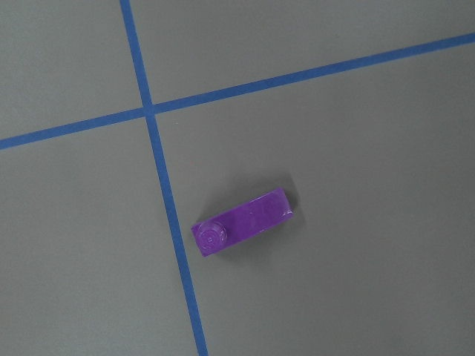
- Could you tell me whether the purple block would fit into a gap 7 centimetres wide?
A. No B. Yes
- B
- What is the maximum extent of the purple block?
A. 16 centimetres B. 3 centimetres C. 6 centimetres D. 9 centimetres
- D
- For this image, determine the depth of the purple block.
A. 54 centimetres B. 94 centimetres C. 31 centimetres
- C
